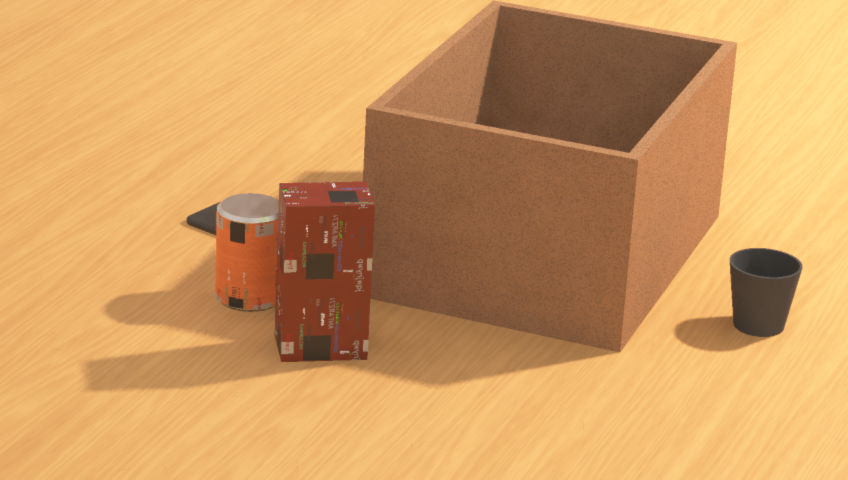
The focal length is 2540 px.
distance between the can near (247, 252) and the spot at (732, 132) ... 2.8 feet
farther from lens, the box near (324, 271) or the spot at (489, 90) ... The spot at (489, 90)
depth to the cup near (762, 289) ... 8.9 feet
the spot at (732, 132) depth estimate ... 10.7 feet
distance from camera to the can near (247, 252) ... 8.8 feet
